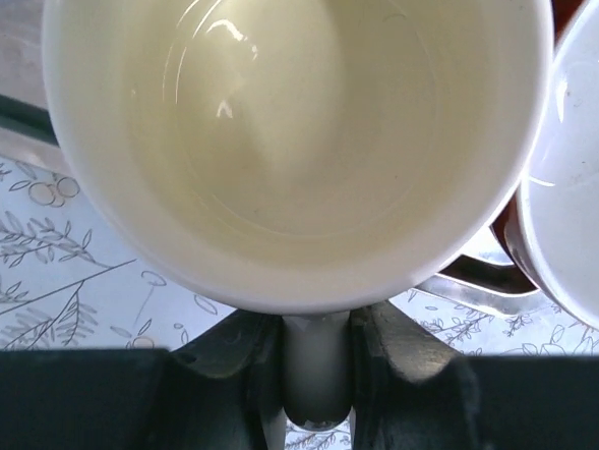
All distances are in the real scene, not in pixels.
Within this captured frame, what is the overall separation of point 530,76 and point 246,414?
0.076 metres

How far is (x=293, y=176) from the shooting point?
11.3 centimetres

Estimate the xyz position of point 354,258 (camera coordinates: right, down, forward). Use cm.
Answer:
(1.2, 0.7, 9.0)

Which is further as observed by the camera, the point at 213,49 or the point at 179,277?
the point at 213,49

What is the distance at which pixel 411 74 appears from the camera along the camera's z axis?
103 mm

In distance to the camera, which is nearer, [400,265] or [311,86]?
[400,265]

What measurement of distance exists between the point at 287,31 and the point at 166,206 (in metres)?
0.054

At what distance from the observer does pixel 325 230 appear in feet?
0.351

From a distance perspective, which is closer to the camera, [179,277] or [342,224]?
[179,277]

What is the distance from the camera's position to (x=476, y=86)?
0.290 ft

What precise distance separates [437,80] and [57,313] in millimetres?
182

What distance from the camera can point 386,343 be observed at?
8.0cm

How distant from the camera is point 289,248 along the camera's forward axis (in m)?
0.099

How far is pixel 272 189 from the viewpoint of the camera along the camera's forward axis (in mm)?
112

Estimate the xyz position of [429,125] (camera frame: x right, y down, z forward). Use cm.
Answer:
(3.1, -2.3, 10.1)

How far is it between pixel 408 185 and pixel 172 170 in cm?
5.5

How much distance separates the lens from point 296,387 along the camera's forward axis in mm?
98

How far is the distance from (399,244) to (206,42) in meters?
0.067

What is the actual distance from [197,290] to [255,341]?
14mm

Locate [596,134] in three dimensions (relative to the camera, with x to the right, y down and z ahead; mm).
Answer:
(118, -36, 164)

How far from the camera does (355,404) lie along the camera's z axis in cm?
10.1
